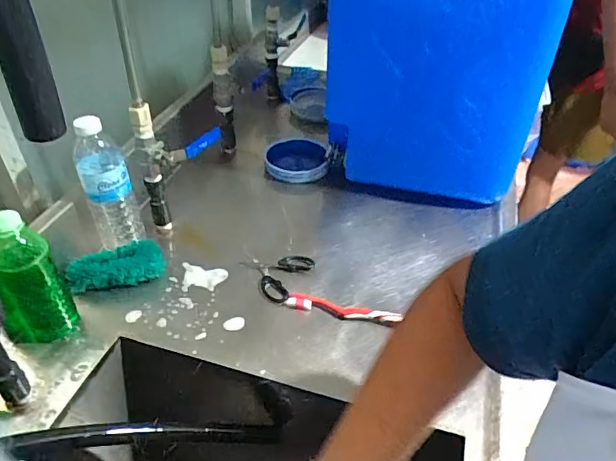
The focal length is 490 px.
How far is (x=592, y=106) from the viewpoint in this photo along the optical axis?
4.738 ft

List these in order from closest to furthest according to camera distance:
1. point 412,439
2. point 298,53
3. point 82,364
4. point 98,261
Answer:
1. point 412,439
2. point 82,364
3. point 98,261
4. point 298,53

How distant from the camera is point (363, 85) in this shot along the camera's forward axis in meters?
0.799

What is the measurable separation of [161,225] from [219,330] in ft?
0.736

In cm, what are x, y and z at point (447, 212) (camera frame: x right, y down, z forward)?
(23.0, -3.0, 80.8)

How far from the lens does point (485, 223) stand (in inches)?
31.29

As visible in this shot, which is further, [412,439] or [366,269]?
[366,269]

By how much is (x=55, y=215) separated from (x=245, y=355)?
0.314 m

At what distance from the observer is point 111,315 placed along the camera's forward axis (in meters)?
0.638

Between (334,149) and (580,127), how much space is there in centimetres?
101.2

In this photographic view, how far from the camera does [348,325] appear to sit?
63.1 centimetres

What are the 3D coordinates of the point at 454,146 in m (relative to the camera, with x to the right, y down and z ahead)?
(0.233, -0.134, 0.779)

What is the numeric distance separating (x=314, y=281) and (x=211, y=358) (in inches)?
6.99

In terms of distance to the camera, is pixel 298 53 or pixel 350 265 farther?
pixel 298 53

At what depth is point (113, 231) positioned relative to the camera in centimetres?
69.5

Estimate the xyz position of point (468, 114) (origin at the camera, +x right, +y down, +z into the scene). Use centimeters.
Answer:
(23.7, -17.2, 72.3)

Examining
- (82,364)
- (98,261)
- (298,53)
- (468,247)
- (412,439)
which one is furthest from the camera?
(298,53)

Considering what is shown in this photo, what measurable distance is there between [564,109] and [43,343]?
1.421 meters

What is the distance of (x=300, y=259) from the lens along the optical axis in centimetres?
70.9

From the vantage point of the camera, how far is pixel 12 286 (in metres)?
0.546

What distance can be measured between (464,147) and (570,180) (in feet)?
6.455

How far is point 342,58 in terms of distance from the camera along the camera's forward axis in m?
0.748

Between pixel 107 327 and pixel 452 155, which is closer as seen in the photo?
pixel 107 327
